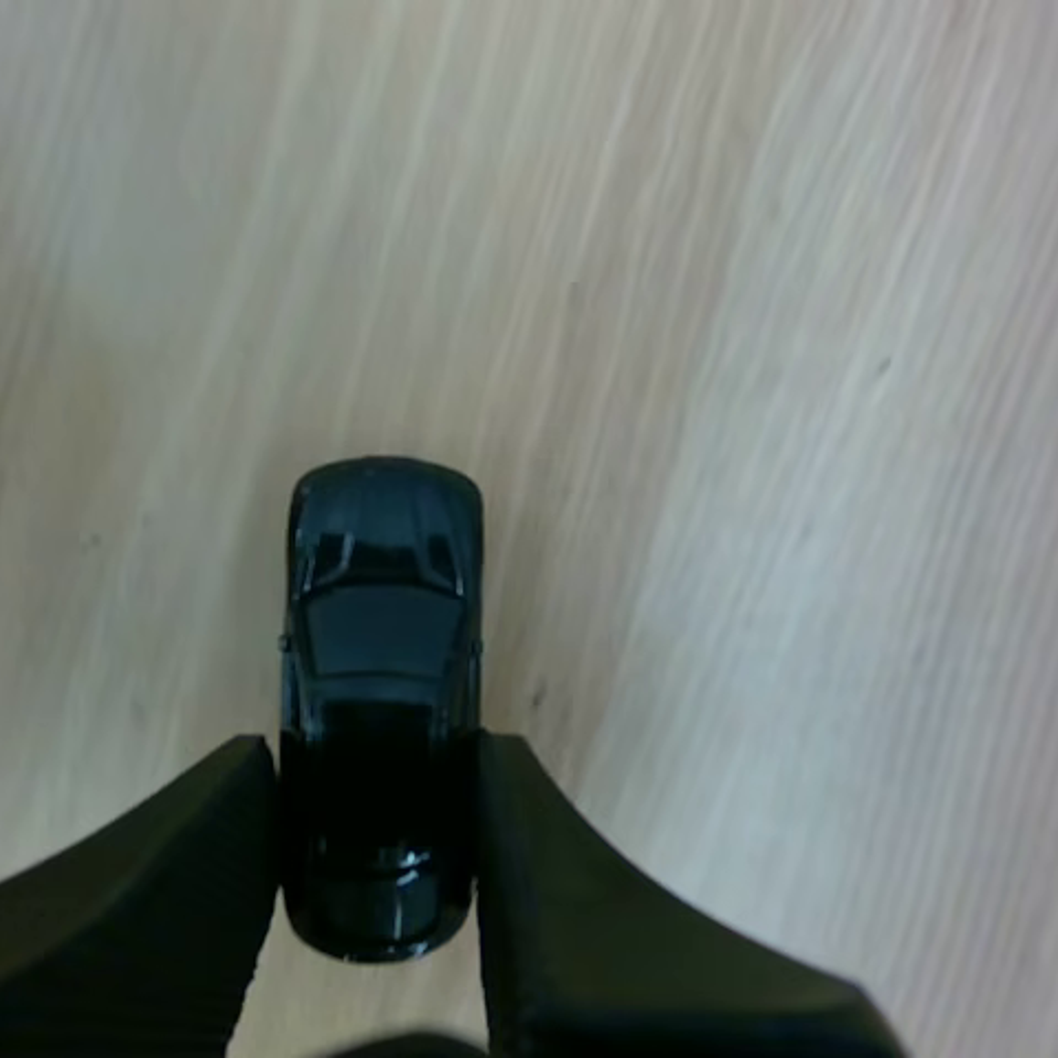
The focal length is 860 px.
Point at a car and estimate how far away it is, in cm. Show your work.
Pixel: (382, 640)
Edge pixels: (375, 959), (386, 457)
Span in the image = sqrt((386 - 375)^2 + (959 - 457)^2) = 502 px
True span ≈ 6.6 cm
Depth = focal length * true span / span in the image = 860 * 6.6 / 502 = 11.3 cm
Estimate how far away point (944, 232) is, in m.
0.140
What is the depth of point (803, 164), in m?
0.139
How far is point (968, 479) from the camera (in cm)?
14.1
